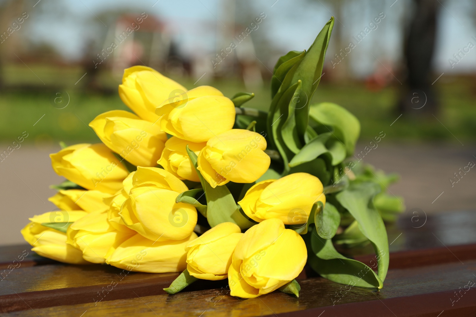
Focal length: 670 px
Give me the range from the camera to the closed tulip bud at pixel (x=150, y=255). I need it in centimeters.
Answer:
About 50.6 cm from the camera.
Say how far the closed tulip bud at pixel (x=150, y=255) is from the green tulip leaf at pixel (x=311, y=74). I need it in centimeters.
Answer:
Around 18.4 cm.
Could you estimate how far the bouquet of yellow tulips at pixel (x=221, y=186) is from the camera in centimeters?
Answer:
About 49.7 cm.
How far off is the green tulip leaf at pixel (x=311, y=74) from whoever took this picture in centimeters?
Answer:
Estimated at 51.9 cm.
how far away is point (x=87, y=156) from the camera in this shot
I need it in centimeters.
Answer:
Depth: 54.9 cm.
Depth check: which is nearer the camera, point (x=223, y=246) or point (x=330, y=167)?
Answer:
Point (x=223, y=246) is closer to the camera.
